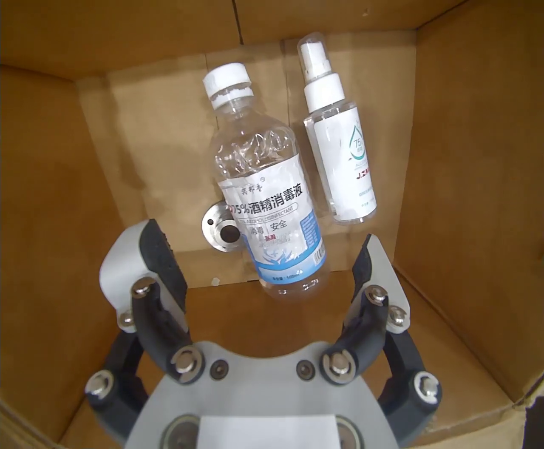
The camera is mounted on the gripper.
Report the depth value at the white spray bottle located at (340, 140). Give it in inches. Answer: About 5.9in.
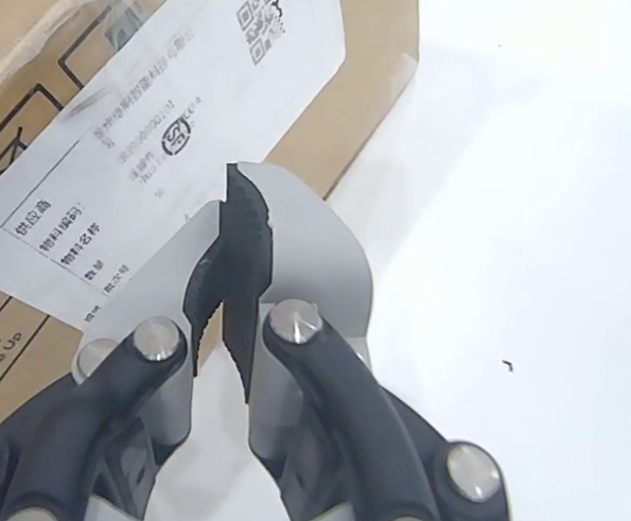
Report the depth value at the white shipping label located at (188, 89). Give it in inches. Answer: About 4.8in.
